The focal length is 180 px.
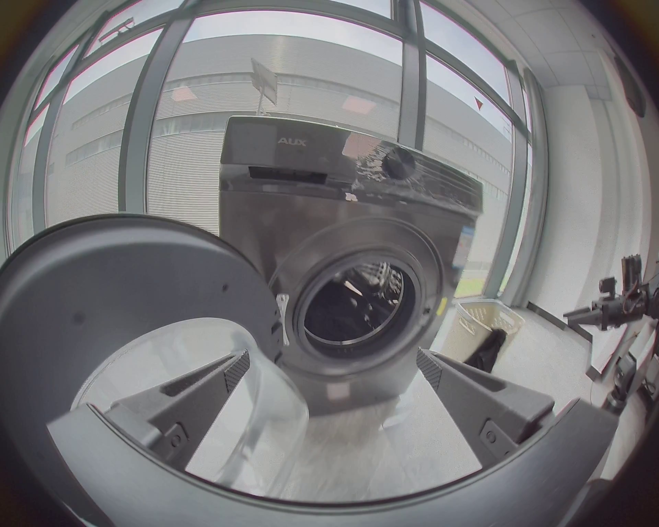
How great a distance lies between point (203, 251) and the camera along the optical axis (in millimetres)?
134

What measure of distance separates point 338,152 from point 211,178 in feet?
2.677

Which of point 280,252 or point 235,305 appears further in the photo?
point 280,252

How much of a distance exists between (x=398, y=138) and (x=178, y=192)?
4.113 ft

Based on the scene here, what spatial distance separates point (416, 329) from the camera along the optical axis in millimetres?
464

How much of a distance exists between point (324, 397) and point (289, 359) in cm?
21.6

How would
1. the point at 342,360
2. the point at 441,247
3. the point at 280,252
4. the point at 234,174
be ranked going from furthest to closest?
the point at 342,360 → the point at 441,247 → the point at 280,252 → the point at 234,174

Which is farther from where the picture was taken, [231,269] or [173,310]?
[231,269]

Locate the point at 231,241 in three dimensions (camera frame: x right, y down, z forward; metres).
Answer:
(-0.161, -0.035, 0.272)

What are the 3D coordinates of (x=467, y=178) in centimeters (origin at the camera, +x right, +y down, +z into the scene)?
(33.7, -20.5, 33.9)

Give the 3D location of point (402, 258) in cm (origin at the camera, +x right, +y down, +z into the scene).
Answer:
(16.0, -0.9, 36.8)

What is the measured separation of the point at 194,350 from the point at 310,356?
1.076 feet

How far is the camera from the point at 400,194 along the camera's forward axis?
0.992 feet

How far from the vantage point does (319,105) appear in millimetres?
733

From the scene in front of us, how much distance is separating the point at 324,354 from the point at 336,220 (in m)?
0.338

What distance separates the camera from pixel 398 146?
0.279m

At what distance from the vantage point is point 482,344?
0.553m

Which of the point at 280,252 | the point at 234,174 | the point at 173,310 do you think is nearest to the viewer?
the point at 173,310

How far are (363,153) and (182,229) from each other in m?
0.279

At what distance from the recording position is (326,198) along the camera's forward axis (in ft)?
0.927

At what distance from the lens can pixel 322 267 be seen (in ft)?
1.095

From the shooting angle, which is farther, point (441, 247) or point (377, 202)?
point (441, 247)

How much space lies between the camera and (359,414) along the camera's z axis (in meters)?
0.550
